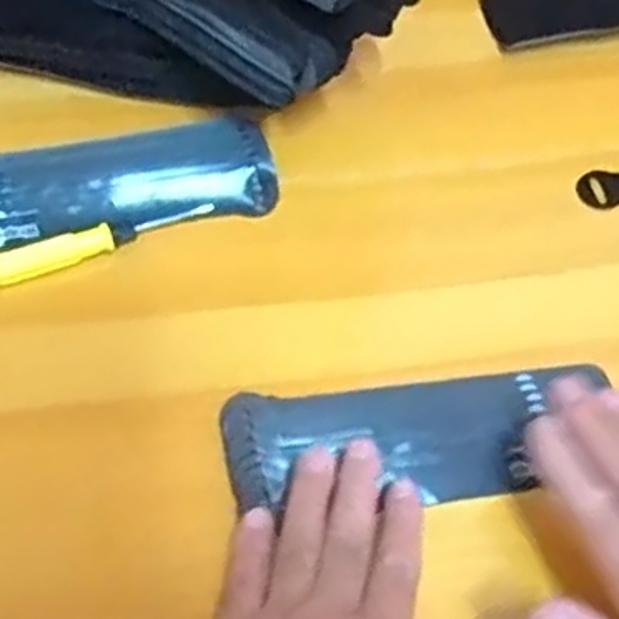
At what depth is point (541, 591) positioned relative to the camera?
465 millimetres

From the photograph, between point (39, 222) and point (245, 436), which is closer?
point (245, 436)

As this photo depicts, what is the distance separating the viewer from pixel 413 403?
51.1cm

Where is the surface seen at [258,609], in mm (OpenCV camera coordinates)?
(-21, 126, 416)

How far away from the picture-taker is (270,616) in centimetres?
41.4

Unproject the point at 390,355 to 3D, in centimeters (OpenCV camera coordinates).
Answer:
(4.2, 2.4, 51.5)

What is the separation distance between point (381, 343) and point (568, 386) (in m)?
0.10

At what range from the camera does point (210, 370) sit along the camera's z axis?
0.51 m

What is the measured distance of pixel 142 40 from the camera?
0.58 meters

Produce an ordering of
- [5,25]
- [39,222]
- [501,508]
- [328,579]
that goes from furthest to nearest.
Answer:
[5,25], [39,222], [501,508], [328,579]

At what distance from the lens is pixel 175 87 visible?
585mm

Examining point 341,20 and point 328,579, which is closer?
point 328,579

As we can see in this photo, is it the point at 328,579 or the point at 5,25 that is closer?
the point at 328,579

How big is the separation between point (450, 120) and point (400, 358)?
0.19m

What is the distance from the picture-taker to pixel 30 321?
509 millimetres

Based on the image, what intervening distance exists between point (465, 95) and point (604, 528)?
319 mm

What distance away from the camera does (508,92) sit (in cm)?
63.9

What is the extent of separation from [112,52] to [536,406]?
0.32 m

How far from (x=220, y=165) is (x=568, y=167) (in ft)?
0.70

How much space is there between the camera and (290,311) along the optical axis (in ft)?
1.72

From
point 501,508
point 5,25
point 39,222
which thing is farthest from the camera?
point 5,25

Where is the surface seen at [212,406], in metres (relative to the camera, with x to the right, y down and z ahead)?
(-0.050, 0.050, 0.508)

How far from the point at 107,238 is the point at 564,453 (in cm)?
26.3
